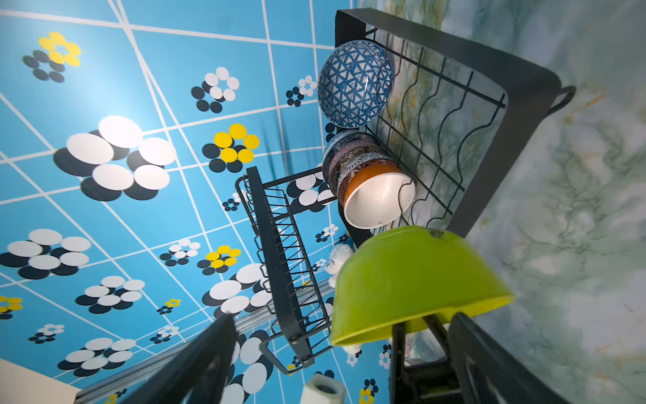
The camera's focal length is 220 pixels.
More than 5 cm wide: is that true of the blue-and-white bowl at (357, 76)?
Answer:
yes
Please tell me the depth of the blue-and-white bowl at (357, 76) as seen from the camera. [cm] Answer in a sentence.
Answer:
The distance from the camera to the blue-and-white bowl at (357, 76) is 32.4 cm.
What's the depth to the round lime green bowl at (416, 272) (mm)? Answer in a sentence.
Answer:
Looking through the camera, the round lime green bowl at (416, 272) is about 127 mm away.
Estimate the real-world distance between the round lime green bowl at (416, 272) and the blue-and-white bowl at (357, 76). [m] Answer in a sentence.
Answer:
The actual distance between the round lime green bowl at (416, 272) and the blue-and-white bowl at (357, 76) is close to 0.282 m.
